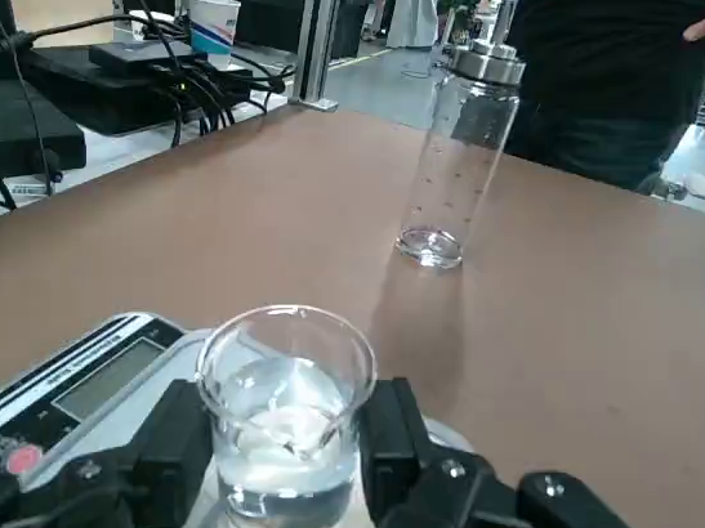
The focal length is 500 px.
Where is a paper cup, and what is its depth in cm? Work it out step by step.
Pixel: (215, 30)
Edge pixels: (192, 26), (233, 34)
Apparent size = √((233 − 192)² + (34 − 26)²) = 42 px
Actual size ≈ 5.6 cm
Distance = focal length × actual size ÷ apparent size = 500 × 5.6 ÷ 42 = 66.7 cm
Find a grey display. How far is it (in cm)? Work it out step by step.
Pixel: (112, 379)
Edge pixels: (67, 412), (159, 345)
Apparent size = √((159 − 67)² + (412 − 345)²) = 114 px
Actual size ≈ 5.3 cm
Distance = focal length × actual size ÷ apparent size = 500 × 5.3 ÷ 114 = 23.2 cm
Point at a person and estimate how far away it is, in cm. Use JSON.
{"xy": [615, 44], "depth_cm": 74.8}
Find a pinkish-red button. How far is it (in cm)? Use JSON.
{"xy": [26, 456], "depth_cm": 19.2}
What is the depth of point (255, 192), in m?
0.48
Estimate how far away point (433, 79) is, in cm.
540.3
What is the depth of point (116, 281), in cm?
32.5
